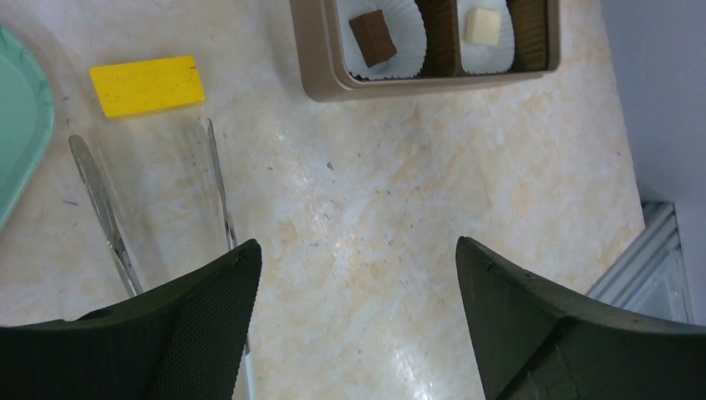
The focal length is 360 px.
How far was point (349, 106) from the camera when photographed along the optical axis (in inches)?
10.60

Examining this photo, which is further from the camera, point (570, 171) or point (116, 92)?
point (570, 171)

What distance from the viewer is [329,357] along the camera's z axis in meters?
0.284

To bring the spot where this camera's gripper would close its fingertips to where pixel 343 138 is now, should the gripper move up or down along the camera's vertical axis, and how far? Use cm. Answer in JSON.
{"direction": "up", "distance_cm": 6.5}

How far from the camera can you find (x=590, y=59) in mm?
400

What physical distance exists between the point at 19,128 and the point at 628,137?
63.2cm

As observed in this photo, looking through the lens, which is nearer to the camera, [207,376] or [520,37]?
[207,376]

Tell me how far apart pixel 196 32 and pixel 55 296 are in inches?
6.78

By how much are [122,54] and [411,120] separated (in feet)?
0.662

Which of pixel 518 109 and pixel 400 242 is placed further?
pixel 518 109

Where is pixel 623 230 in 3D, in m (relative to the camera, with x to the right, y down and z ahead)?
(0.349, 0.040, 0.469)

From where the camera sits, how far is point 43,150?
17.7 centimetres

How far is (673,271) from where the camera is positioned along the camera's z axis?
537 mm

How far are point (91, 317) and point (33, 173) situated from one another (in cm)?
16.7

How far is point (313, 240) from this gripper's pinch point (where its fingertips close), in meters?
0.123

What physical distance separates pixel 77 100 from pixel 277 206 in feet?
0.417

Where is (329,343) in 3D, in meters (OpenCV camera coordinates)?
(-0.023, 0.113, 0.282)

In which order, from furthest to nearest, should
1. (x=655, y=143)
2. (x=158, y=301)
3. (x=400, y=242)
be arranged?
(x=655, y=143)
(x=400, y=242)
(x=158, y=301)

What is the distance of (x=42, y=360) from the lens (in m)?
0.049

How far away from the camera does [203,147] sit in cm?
22.6

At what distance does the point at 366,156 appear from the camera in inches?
11.04

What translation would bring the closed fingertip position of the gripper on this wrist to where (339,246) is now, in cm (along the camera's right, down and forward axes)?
(-1.5, 1.6, 12.8)

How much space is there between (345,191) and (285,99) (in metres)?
0.079

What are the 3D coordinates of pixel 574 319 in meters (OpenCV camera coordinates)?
(0.041, 0.023, 0.068)

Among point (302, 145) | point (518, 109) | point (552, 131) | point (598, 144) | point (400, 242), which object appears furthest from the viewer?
point (598, 144)

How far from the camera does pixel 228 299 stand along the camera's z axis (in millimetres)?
109

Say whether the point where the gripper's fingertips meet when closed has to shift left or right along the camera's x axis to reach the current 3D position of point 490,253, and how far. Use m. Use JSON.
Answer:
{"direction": "right", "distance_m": 0.044}
